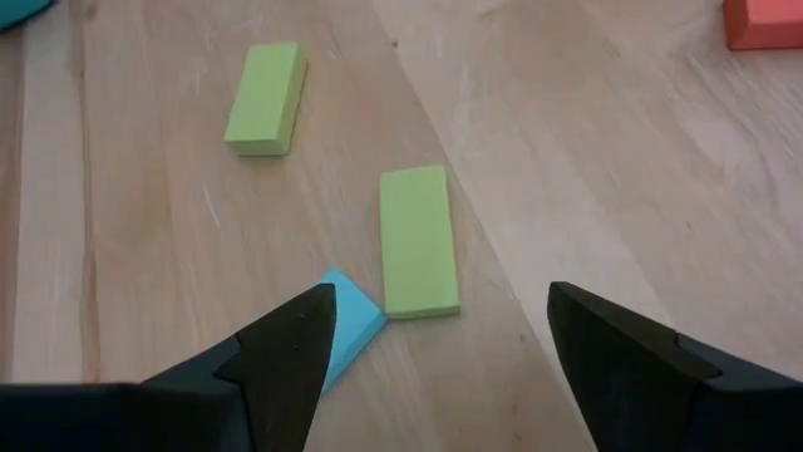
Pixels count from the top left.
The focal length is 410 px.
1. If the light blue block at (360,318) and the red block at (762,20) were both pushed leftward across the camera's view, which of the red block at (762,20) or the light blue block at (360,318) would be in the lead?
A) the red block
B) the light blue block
B)
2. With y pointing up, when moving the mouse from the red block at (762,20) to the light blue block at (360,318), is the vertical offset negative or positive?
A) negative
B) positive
A)
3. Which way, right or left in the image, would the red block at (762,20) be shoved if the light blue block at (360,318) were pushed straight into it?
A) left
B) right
B)
